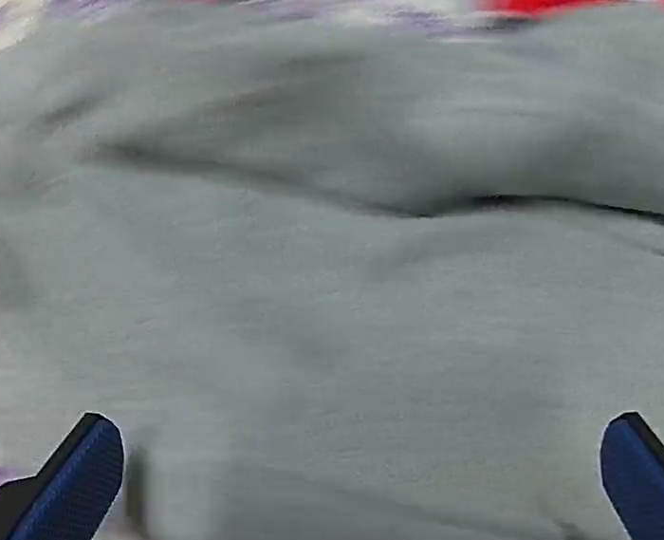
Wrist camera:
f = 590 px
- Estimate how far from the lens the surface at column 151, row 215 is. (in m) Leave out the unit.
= 0.232
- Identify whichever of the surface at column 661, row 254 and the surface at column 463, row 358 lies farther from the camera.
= surface at column 661, row 254
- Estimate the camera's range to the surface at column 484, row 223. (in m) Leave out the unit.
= 0.251
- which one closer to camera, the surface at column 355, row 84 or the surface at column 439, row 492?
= surface at column 439, row 492
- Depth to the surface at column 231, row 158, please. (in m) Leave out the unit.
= 0.245
